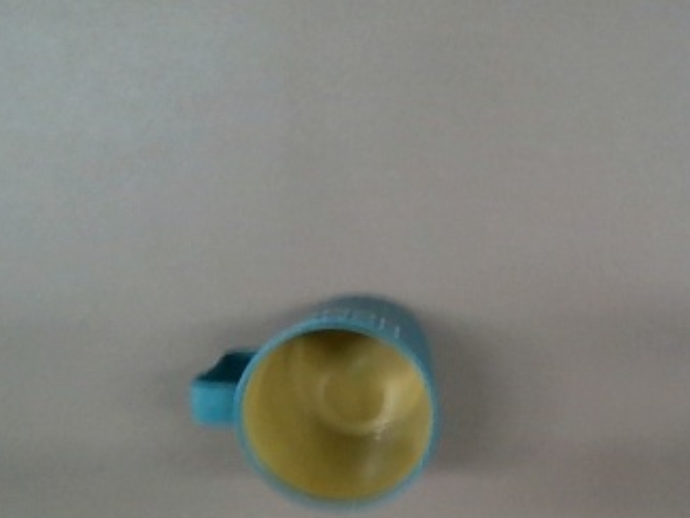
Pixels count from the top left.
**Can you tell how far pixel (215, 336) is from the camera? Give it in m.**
Looks like 0.443 m.

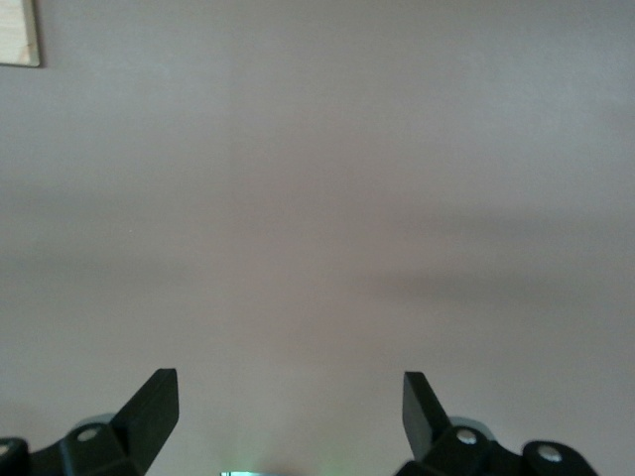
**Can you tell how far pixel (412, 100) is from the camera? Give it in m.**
Looks like 0.480 m.

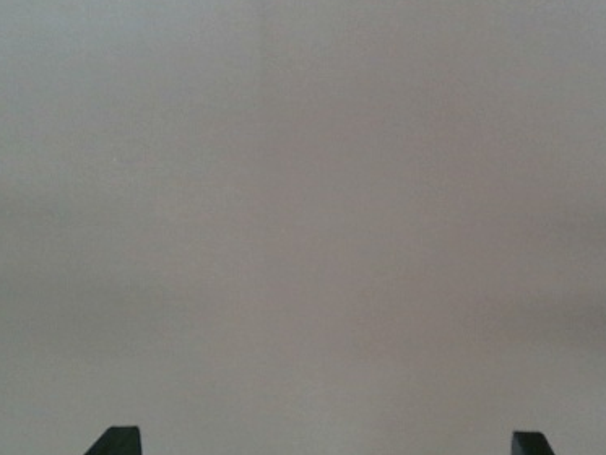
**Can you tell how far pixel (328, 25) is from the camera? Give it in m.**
Looks like 0.542 m.

